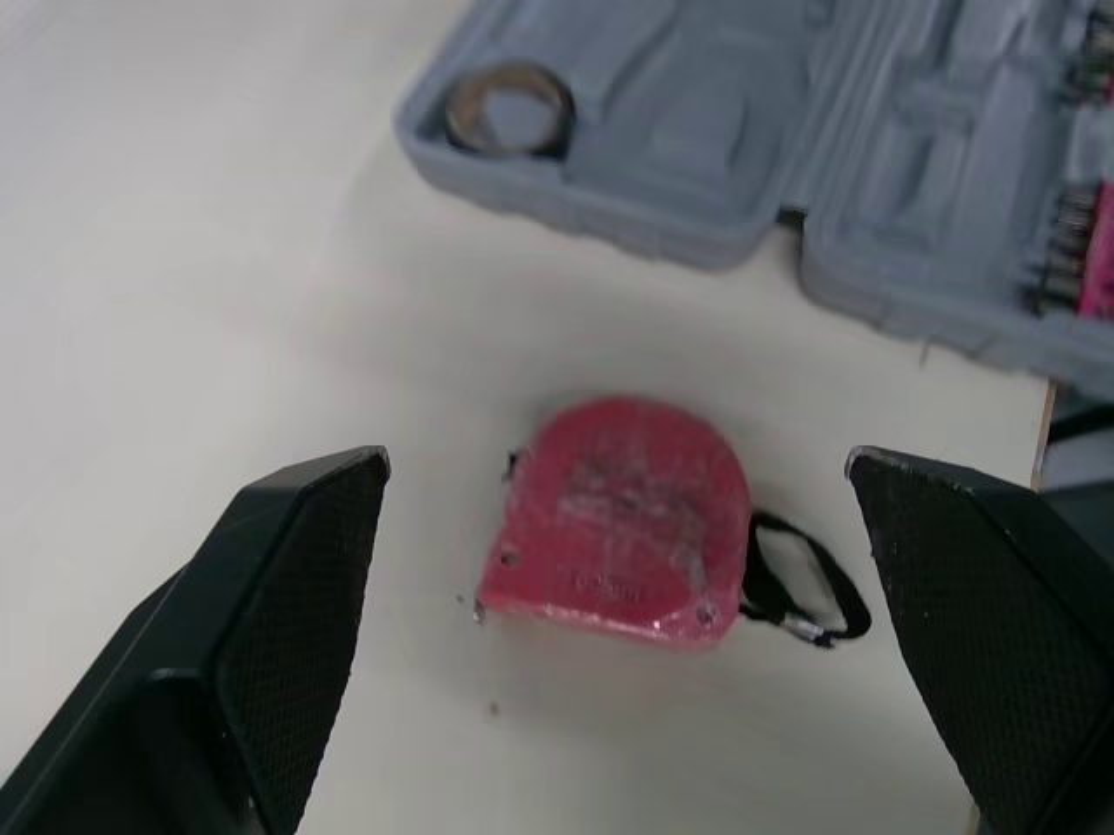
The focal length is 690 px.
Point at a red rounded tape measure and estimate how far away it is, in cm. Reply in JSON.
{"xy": [615, 527], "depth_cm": 15.3}
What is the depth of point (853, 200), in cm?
19.2
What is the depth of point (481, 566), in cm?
16.7
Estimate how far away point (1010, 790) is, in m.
0.066
